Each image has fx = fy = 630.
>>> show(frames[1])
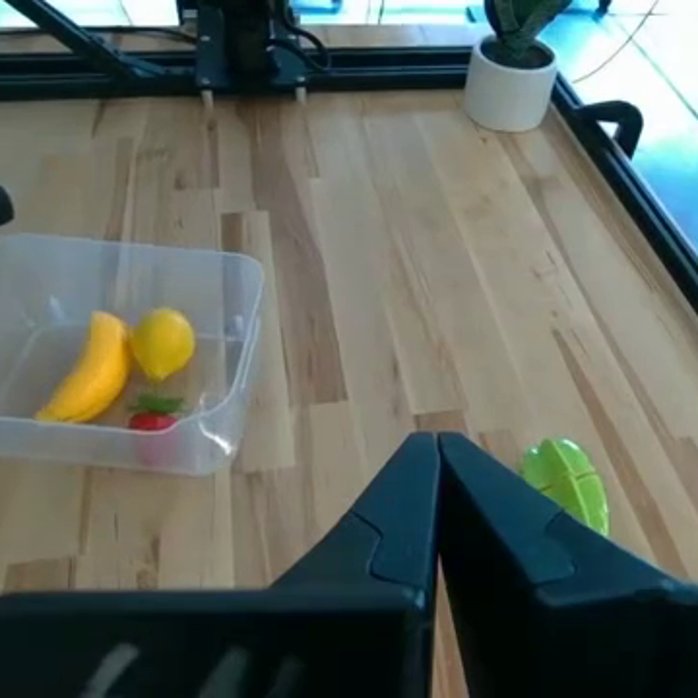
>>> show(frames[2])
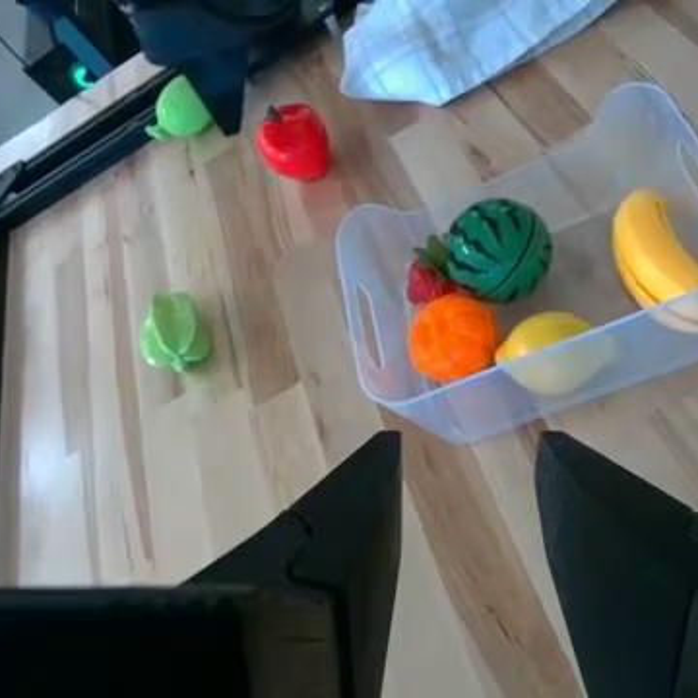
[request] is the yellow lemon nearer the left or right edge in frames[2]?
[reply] right
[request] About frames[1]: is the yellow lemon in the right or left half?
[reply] left
